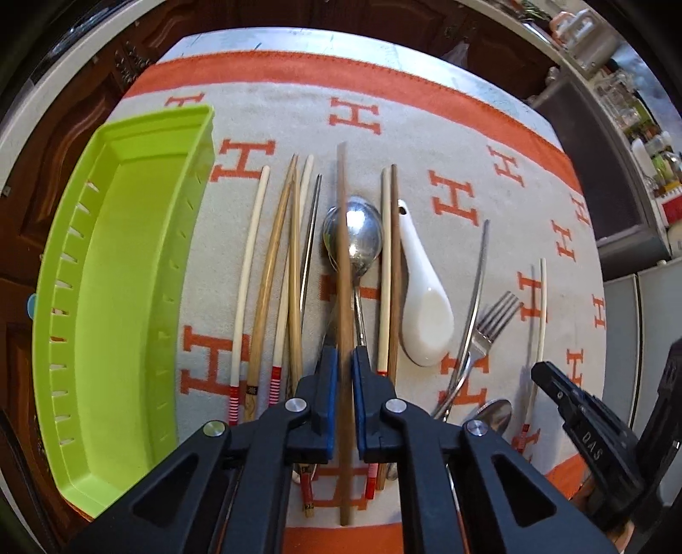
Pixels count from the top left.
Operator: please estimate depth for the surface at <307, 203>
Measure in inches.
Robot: Approximately 7.0 in
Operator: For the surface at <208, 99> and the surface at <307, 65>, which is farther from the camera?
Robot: The surface at <307, 65>
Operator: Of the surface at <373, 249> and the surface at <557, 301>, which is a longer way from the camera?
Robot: The surface at <557, 301>
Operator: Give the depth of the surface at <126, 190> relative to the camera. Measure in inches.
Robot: Approximately 6.1 in
